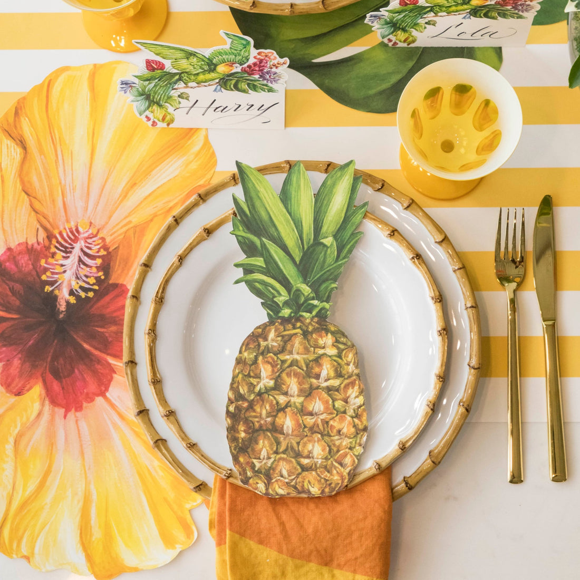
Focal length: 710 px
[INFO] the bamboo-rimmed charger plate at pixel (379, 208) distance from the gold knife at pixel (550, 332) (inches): 6.7
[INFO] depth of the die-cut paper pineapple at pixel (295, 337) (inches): 22.1
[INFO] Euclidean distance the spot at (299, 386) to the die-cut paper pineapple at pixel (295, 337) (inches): 1.5
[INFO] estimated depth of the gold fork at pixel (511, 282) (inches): 22.7
